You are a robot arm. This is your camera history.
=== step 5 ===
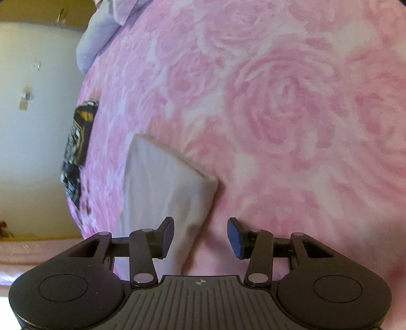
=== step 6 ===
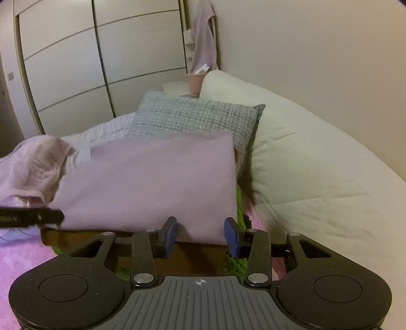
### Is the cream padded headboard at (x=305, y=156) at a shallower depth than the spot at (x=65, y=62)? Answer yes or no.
yes

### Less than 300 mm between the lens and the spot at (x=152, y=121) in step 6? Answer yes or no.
no

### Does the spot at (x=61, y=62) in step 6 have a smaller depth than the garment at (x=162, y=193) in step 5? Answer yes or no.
no

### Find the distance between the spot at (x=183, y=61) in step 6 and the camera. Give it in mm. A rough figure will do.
1833 mm

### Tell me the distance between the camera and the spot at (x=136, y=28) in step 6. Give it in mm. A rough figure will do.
1504 mm

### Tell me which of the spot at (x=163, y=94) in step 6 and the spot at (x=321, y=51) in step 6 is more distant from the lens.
the spot at (x=163, y=94) in step 6

